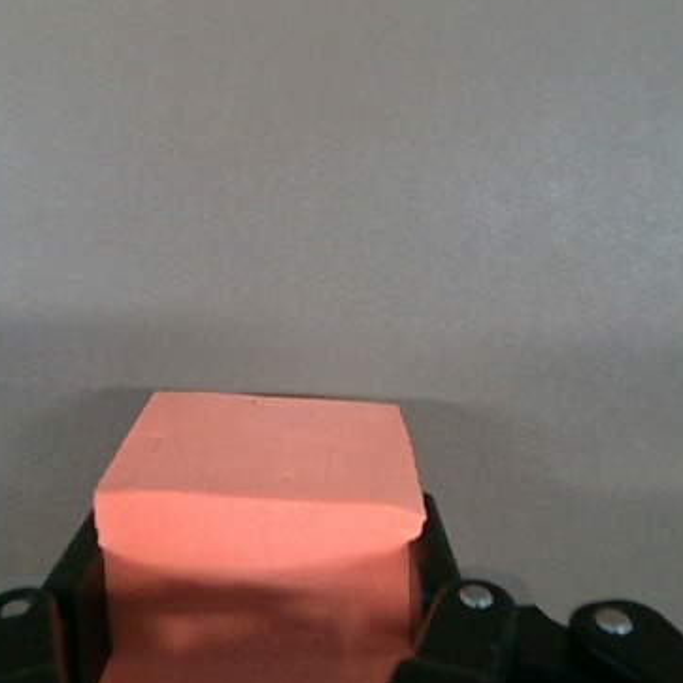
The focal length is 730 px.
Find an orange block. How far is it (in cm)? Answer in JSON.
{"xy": [257, 519], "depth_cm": 13.2}
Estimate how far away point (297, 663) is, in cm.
13.2
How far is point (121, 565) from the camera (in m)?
0.131
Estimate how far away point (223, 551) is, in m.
0.132
